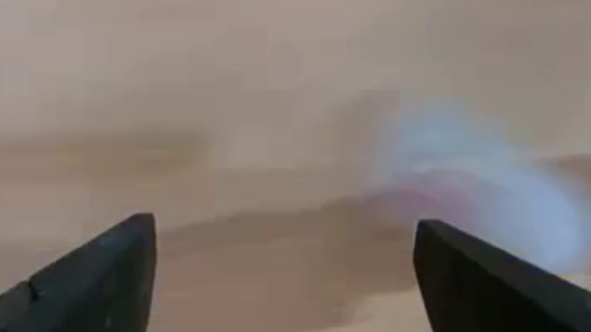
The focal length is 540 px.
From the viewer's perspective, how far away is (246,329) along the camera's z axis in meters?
0.19

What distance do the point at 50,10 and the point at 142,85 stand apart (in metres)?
0.04

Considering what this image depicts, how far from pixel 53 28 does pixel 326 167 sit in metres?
0.10

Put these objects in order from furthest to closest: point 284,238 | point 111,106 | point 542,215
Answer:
point 542,215 → point 284,238 → point 111,106

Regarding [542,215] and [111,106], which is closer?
[111,106]

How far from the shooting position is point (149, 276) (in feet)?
0.33

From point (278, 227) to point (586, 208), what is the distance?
4.63 inches

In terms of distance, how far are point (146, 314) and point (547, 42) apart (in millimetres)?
164

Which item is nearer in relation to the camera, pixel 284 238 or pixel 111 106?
pixel 111 106

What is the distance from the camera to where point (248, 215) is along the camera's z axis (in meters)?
0.18

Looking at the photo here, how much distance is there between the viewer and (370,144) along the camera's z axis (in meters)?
0.19

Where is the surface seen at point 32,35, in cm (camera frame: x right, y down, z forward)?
(-8.0, -3.9, 15.3)

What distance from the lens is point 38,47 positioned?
0.15m

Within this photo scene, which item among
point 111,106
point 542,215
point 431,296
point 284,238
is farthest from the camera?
point 542,215

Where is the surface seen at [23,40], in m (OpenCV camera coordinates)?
(-0.082, -0.038, 0.153)

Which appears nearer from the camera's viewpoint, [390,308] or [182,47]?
[182,47]

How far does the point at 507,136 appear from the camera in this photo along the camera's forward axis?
7.73 inches

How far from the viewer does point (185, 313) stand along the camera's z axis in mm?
184

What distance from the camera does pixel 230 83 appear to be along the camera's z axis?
0.17m

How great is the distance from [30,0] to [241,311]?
123 mm

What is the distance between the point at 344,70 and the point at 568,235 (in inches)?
4.29

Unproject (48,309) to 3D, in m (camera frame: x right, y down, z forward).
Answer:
(-0.032, 0.018, 0.066)

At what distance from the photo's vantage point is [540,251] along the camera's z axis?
0.21 m
